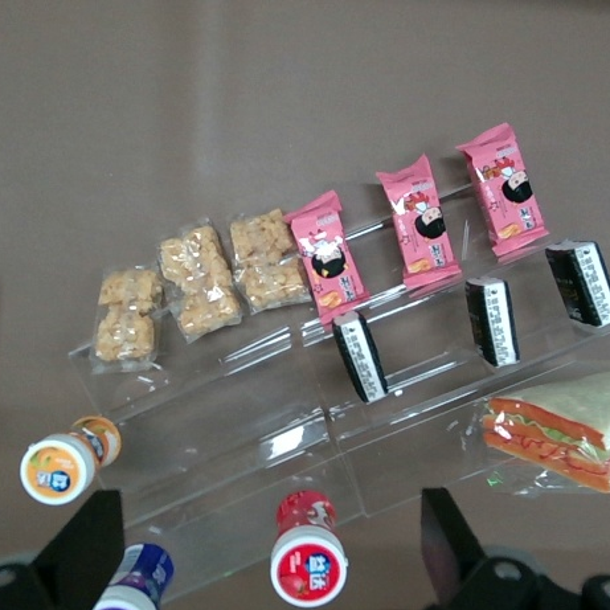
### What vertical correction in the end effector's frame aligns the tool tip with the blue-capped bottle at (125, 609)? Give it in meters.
0.179 meters down.

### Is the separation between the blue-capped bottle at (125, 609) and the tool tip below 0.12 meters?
No.

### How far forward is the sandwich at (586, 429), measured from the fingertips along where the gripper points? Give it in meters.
0.185 meters.

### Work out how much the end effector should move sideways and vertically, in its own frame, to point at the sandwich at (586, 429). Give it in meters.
0.197 meters to the right / 0.046 meters down.

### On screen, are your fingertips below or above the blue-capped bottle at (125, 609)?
Above.

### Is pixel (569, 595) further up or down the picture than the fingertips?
Down.

